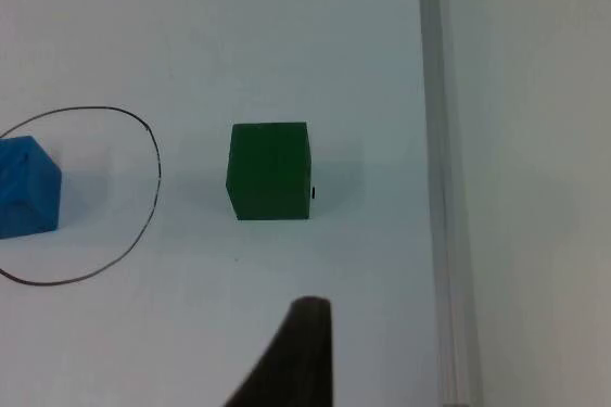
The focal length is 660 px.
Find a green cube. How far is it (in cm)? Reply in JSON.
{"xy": [269, 169], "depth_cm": 41.2}
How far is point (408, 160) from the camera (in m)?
0.47
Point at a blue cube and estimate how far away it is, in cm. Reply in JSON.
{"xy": [23, 186], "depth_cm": 41.8}
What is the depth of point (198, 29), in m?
0.55
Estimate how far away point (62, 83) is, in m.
0.53
